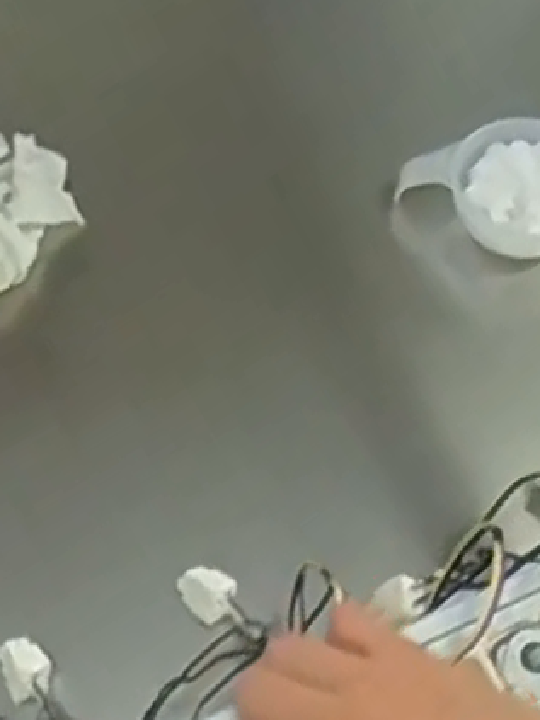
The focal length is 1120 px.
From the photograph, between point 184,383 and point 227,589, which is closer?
point 227,589

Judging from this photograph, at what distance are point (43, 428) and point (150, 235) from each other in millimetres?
312

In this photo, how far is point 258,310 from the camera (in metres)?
1.540

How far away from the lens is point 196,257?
60.00 inches

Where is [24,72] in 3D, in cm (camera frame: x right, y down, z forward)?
(-31.9, -37.6, 153.3)

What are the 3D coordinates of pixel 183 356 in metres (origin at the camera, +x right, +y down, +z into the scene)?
(-0.118, -0.004, 1.555)

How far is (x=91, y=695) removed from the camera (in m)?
1.470

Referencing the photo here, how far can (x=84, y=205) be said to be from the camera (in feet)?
5.037

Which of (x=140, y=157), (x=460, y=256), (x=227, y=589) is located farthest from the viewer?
(x=140, y=157)

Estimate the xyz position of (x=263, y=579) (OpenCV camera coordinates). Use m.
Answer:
(-0.010, 0.316, 1.607)

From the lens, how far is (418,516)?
1.657 m

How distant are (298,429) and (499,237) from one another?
84.7cm

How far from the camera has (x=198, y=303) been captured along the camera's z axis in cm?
154.0

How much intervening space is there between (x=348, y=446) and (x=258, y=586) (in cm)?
24.0

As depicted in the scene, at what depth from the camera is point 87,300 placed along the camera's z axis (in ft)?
5.098

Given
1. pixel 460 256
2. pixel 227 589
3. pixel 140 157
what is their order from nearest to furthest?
pixel 227 589, pixel 460 256, pixel 140 157

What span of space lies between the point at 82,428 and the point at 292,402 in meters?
0.298

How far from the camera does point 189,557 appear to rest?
1.586m

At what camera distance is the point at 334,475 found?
1572 mm

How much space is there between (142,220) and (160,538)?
45.8 centimetres

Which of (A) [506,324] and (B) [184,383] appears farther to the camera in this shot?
(B) [184,383]

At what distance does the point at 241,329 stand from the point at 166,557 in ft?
1.158
